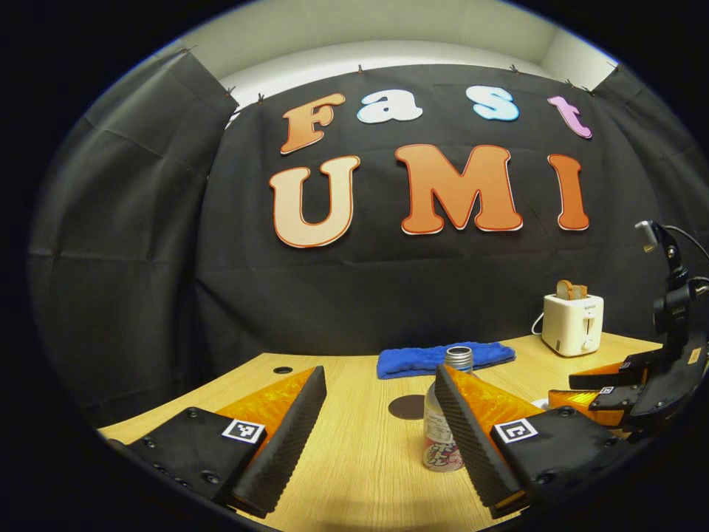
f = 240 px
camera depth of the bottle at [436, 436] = 17.0 centimeters
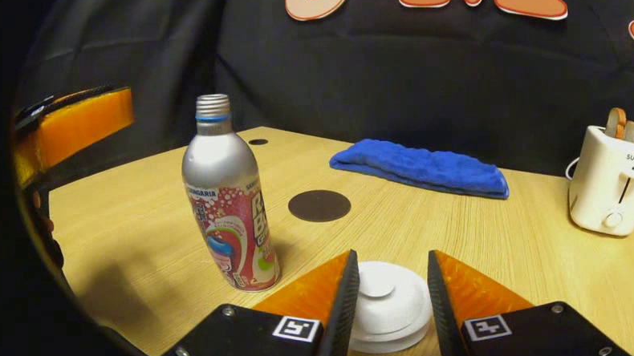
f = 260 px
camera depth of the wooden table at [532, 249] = 23.7 centimeters
